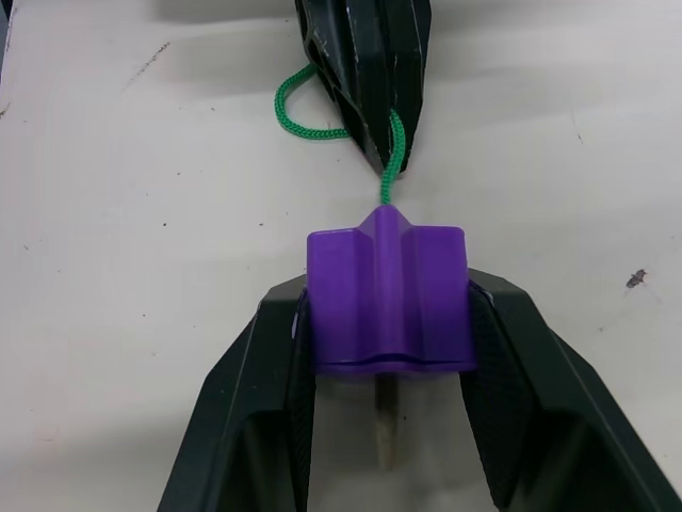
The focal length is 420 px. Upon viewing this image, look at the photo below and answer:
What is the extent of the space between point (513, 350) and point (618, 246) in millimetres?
64

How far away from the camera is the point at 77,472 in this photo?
0.267 ft

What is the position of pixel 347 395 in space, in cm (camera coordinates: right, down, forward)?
(0.1, 3.1, 9.1)

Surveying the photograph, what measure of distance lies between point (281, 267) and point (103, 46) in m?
0.09

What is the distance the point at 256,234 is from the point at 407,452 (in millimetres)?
60

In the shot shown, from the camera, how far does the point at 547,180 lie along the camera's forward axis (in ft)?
0.37

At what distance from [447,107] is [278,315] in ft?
0.28

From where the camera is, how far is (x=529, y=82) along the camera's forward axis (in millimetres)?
128

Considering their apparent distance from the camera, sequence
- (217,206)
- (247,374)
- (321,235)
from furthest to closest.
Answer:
(217,206) > (321,235) > (247,374)

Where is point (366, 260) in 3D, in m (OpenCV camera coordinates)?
(0.005, 0.002, 0.080)

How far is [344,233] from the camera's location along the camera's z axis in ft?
0.27

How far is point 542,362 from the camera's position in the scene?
0.205 ft

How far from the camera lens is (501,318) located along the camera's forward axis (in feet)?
0.23

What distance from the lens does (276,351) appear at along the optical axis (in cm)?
6.5

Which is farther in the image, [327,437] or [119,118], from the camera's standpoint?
[119,118]

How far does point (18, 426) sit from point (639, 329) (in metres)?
0.14

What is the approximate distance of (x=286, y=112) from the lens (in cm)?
12.0

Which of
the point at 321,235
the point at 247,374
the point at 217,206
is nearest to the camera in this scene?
the point at 247,374

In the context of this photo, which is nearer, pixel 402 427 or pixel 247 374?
pixel 247 374

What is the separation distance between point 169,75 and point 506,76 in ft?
0.34

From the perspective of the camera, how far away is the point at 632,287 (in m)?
0.10

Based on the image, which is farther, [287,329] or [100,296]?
[100,296]

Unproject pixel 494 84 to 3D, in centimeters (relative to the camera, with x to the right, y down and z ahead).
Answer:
(4.7, -5.1, 12.7)
